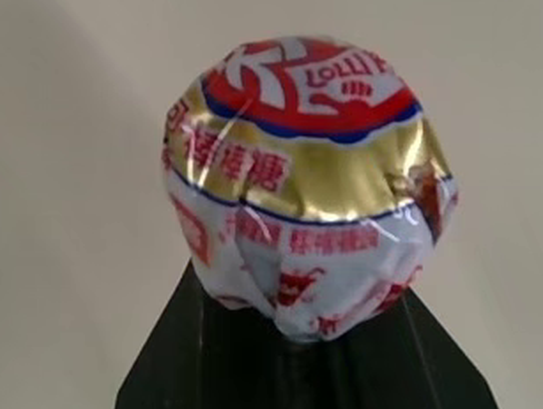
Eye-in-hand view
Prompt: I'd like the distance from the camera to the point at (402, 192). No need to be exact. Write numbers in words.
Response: Seven centimetres

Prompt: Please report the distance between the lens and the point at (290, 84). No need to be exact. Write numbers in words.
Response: Seven centimetres

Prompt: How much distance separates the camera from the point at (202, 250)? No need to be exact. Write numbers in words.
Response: Seven centimetres

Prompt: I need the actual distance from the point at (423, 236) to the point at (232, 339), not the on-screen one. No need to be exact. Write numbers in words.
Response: Two centimetres

